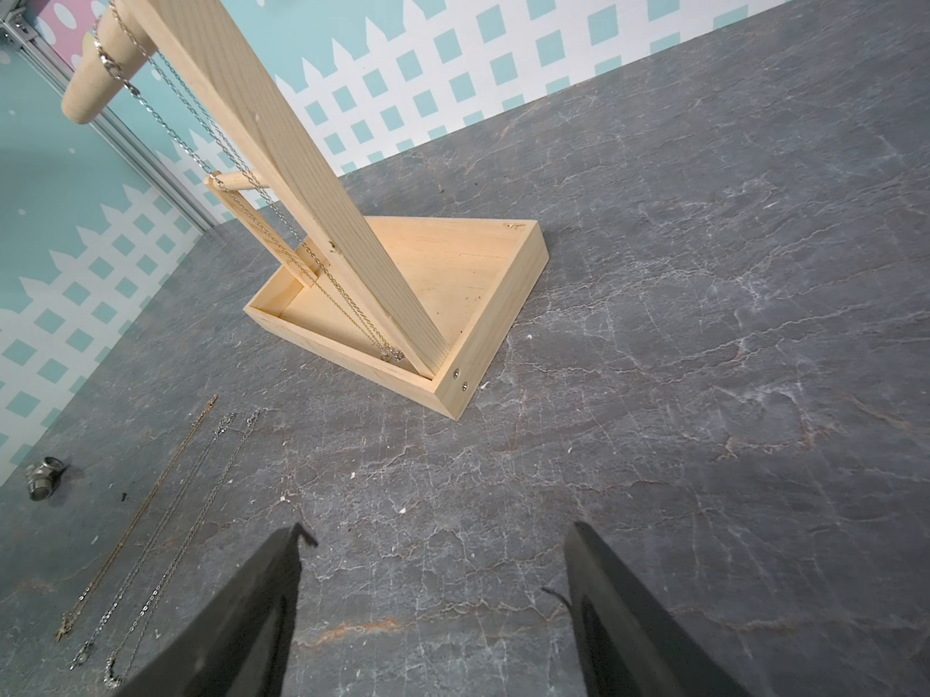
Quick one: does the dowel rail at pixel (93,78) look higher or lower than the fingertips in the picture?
The dowel rail at pixel (93,78) is higher in the picture.

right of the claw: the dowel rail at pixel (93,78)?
No.

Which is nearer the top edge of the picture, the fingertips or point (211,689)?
The fingertips are closer to the top edge than point (211,689).

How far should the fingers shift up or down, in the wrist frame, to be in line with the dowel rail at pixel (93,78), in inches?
Should be 4.3 inches up.

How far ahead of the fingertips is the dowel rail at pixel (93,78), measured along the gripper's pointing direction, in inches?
6.6 inches in the pointing direction.

